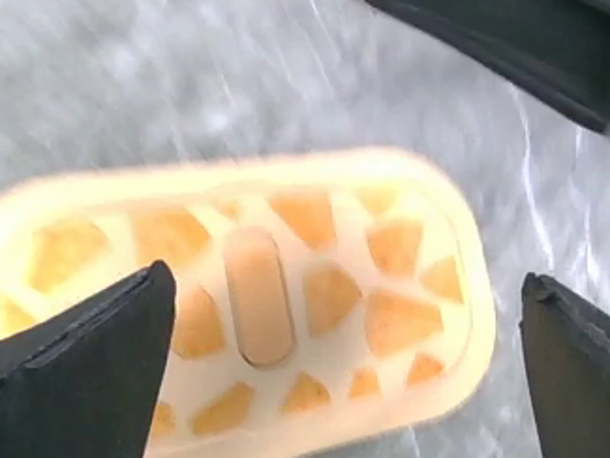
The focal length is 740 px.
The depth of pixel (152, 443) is 23.4 centimeters.
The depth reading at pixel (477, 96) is 31.7 centimeters.
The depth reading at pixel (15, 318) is 23.4 centimeters.
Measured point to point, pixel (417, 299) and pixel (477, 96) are 10.0 centimeters apart.
